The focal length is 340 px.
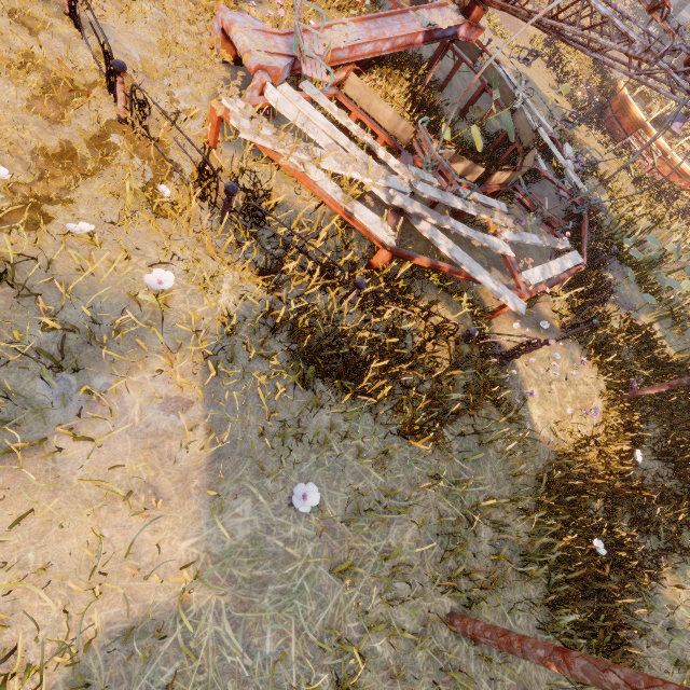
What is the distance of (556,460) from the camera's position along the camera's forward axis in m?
6.69

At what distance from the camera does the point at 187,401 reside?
3.44 meters

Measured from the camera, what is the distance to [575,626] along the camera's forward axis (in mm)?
4402

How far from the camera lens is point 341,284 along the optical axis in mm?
4785

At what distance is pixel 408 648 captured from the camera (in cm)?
318

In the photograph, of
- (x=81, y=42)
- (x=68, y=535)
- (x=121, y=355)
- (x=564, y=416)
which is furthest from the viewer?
(x=564, y=416)

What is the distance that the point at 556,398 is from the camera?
7.48 metres

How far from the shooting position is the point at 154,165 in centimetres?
478

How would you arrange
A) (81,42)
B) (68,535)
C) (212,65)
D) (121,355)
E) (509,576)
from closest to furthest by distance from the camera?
(68,535) < (121,355) < (509,576) < (81,42) < (212,65)

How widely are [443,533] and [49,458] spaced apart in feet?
12.8

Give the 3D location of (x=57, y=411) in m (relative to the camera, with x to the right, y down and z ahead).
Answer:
(-2.52, 0.58, 3.03)

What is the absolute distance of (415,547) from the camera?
367cm

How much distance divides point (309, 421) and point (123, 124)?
4.82m

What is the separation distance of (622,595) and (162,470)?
297 inches

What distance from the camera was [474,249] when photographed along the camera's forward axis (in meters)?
8.76

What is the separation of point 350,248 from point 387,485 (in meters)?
3.44

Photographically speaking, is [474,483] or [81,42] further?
[81,42]

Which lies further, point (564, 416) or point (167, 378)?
point (564, 416)

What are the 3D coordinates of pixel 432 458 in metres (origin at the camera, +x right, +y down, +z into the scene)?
(1.09, 1.41, 4.27)

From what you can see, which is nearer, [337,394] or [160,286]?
[160,286]

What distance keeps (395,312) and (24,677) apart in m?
4.71

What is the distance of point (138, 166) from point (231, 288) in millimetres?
2224

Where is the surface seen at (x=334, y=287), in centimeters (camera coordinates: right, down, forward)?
(-15, -84, 505)
